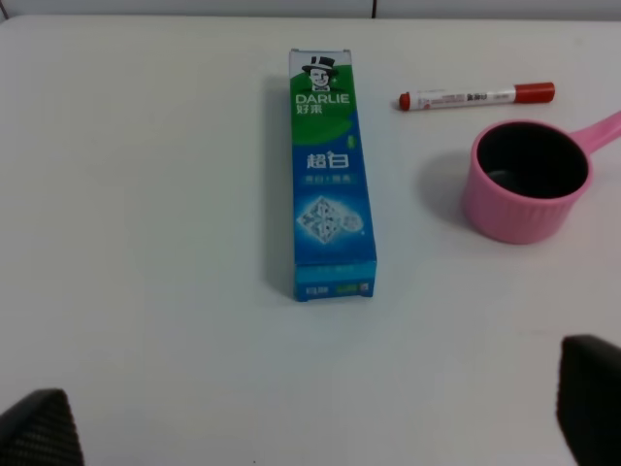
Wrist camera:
### At what distance from the camera does the spot at 235,110 appear in cm? Answer in a sentence.
By my estimate, the spot at 235,110 is 55.6 cm from the camera.

### Tell me how far into the scene the spot at 180,355 sits, measured from the camera. I need it in cm. Answer in a sentence.
Along the camera's viewing axis, the spot at 180,355 is 40.1 cm out.

### I'd like the distance from the camera to the spot at 588,149. I need it in cm. Answer in a sentence.
The camera depth at the spot at 588,149 is 46.5 cm.

### What's the camera depth reading for the spot at 183,81 in cm? Answer in a sentence.
In this image, the depth of the spot at 183,81 is roughly 58.0 cm.

